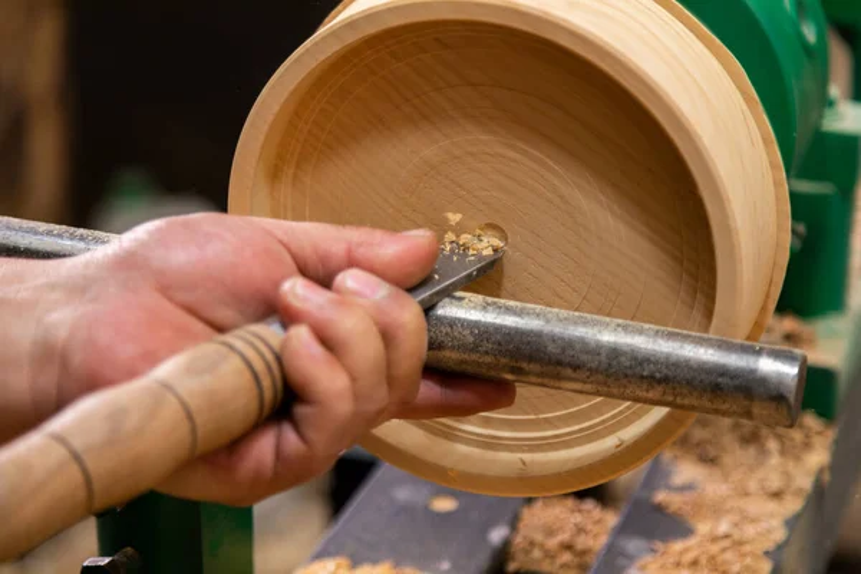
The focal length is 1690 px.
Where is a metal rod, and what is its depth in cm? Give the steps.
Position in the image: (617, 359)
Opposite edges: (431, 327), (801, 391)
Span in the image = √((801 − 431)² + (391 − 327)²) = 375 px
Actual span ≈ 13.5 cm
Depth = focal length × actual span ÷ span in the image = 1690 × 13.5 ÷ 375 = 60.8 cm
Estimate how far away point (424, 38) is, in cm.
68.0
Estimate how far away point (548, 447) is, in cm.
70.6
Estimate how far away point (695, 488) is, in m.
0.88
